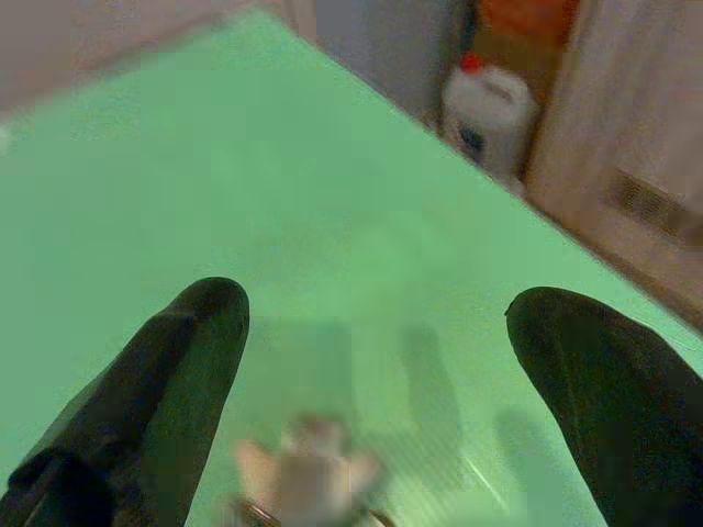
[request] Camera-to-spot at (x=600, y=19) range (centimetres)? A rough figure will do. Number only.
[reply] 55
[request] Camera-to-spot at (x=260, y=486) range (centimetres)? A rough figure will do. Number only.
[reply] 17
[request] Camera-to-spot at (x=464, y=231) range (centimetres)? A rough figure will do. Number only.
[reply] 23
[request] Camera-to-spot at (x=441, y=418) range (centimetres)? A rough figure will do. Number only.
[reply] 18
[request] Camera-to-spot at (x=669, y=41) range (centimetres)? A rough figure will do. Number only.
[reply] 51
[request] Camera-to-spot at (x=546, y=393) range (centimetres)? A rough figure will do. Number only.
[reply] 9
